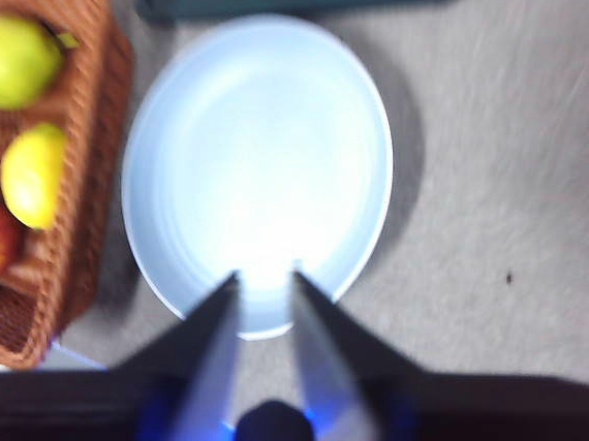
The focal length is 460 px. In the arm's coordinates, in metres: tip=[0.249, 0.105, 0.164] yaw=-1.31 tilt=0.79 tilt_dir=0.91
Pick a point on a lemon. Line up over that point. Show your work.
Lemon: at (30, 175)
Spot straight below the gripper: (414, 303)
Offset right in the image ≈ -0.258 m
Offset up in the image ≈ 0.088 m
Image right, in the arm's axes = (cos(yaw), sin(yaw)) = (cos(-1.31), sin(-1.31)) = (0.258, -0.966)
Image up, in the arm's axes = (-sin(yaw), cos(yaw)) = (0.966, 0.258)
Move = offset right × image right + offset up × image up = -0.258 × (0.258, -0.966) + 0.088 × (0.966, 0.258) = (0.018, 0.272) m
Target = tip + move = (0.249, 0.105) + (0.018, 0.272) = (0.267, 0.377) m
Distance to move = √(0.018² + 0.272²) = 0.273 m
Lined up to begin with (within 0.02 m)? 0.273 ≥ 0.02, so no
